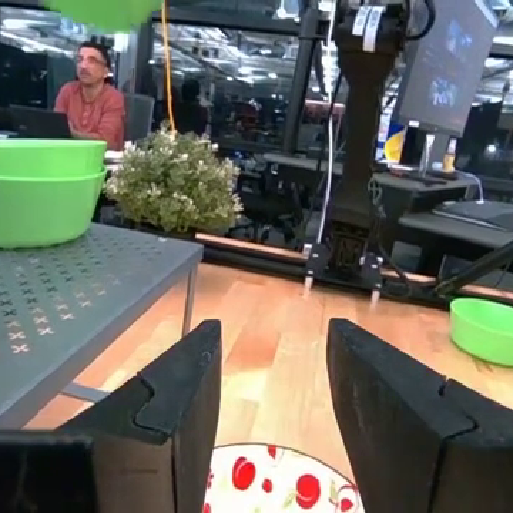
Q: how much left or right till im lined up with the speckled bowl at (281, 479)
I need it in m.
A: 0.02 metres right
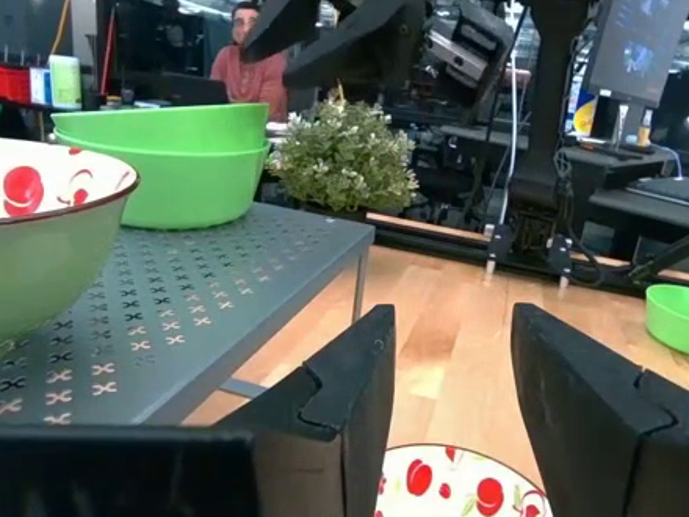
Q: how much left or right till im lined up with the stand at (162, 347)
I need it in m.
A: 0.10 metres left
